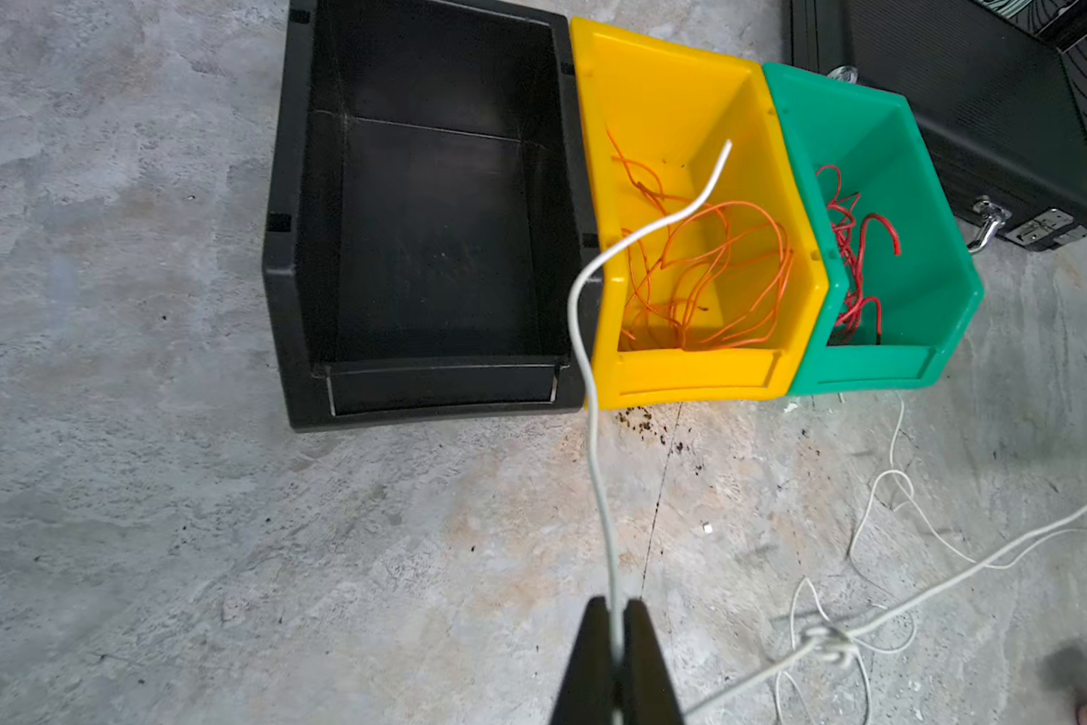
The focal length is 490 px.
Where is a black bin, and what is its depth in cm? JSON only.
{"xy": [432, 239], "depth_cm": 26.3}
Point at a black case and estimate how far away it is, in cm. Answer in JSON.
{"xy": [877, 15], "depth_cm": 38.9}
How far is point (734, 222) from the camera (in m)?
0.306
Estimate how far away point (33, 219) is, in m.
0.209
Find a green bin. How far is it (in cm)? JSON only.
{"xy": [848, 127], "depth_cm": 34.0}
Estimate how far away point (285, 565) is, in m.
0.199
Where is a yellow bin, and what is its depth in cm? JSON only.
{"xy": [669, 100], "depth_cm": 29.2}
